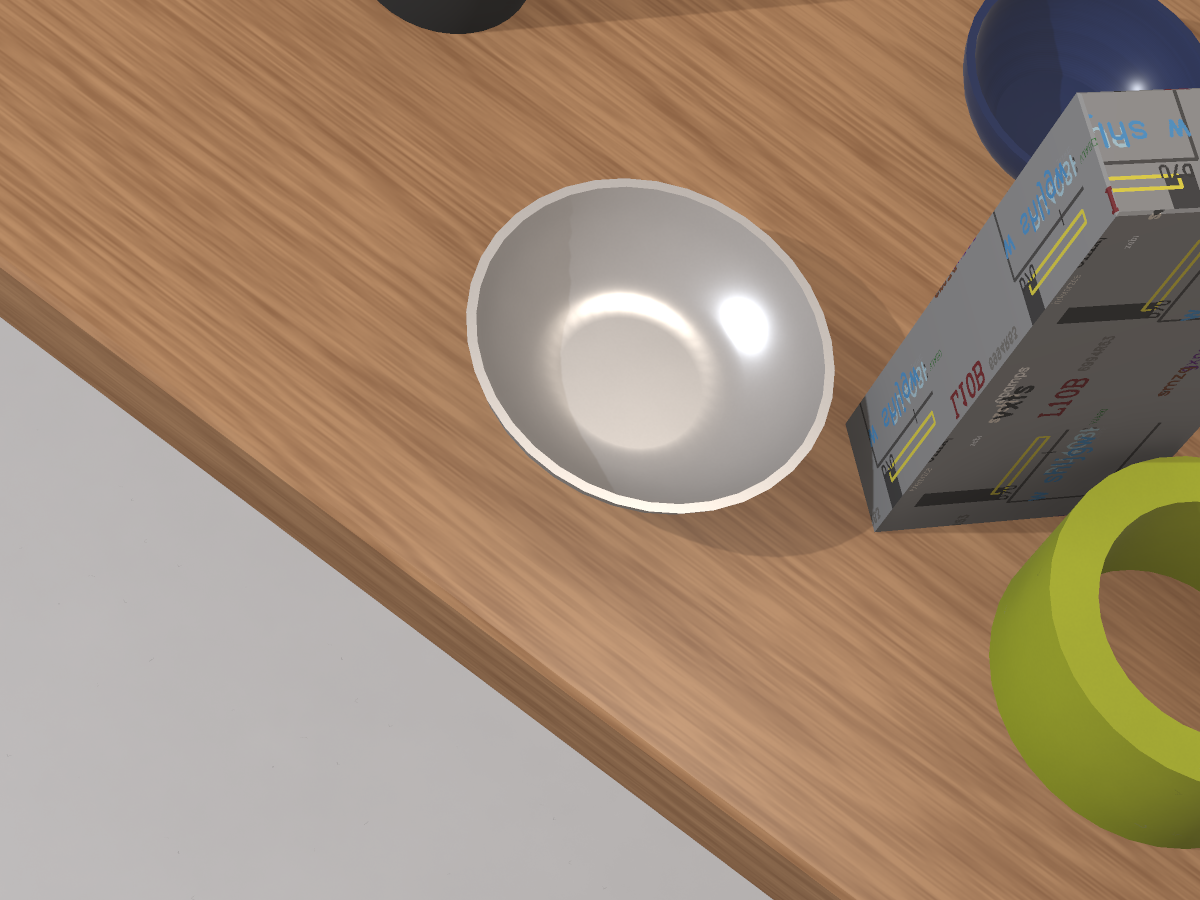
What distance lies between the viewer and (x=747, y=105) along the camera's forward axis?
1.001 meters

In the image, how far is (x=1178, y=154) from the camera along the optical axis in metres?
0.794

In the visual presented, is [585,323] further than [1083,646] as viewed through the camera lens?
Yes

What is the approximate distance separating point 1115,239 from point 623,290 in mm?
201

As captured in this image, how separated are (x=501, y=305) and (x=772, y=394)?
8.7 cm

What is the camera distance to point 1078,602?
2.916 feet

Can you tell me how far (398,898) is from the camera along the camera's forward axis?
1755mm

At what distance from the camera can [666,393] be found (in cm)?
93.8

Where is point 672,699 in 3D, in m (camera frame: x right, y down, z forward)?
(0.021, 0.072, 0.895)

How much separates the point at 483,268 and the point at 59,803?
89.7 centimetres

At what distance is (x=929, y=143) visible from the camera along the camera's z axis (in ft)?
3.324

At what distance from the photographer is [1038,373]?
0.858m

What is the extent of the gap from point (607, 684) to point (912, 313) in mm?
171

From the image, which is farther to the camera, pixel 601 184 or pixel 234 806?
pixel 234 806

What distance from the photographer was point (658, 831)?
1816 millimetres

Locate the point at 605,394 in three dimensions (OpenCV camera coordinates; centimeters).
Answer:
(0.2, -1.7, 93.2)

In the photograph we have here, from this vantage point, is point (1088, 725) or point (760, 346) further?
point (760, 346)
